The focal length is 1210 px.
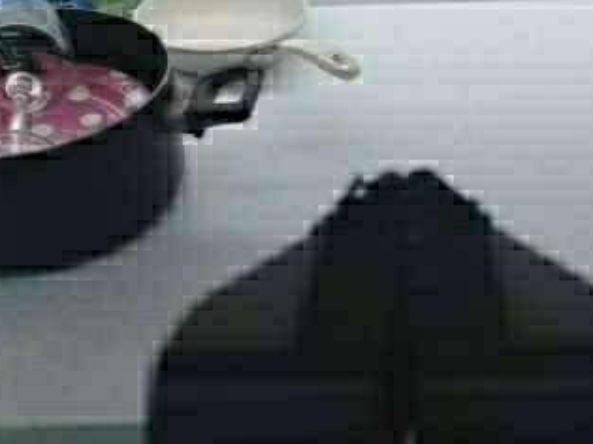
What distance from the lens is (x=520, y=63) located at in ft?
3.522

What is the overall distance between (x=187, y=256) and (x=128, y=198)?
0.195ft

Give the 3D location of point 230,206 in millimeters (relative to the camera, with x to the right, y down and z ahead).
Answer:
(-49, -13, 926)

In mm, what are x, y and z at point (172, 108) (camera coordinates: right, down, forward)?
(-88, -82, 879)

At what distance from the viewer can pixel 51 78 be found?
94.5 cm

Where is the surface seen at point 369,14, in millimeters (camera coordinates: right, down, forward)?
(70, -203, 1174)

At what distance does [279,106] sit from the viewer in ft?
3.418

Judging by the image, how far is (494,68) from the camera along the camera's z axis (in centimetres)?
106.7

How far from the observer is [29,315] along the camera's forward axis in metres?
0.842

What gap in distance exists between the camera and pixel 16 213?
0.844m

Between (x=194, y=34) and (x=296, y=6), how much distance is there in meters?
0.099

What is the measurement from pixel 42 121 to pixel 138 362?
23.1 cm

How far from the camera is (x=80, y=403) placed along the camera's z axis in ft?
2.517

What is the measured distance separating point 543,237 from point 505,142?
0.438 feet

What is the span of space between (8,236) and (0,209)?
0.072 feet

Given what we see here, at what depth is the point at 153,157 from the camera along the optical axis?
33.76 inches

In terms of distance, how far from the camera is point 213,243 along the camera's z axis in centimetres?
88.9

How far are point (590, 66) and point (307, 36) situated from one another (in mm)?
268
